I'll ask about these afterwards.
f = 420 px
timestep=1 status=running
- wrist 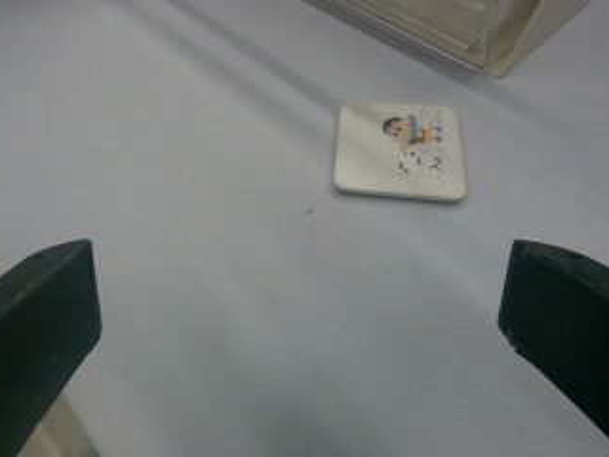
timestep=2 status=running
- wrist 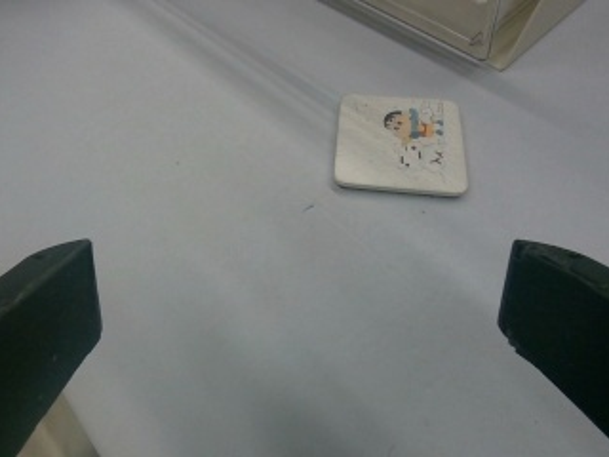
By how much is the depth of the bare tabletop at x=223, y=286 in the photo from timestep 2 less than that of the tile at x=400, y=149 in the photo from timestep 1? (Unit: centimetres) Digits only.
3
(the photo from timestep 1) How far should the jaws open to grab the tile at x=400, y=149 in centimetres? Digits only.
6
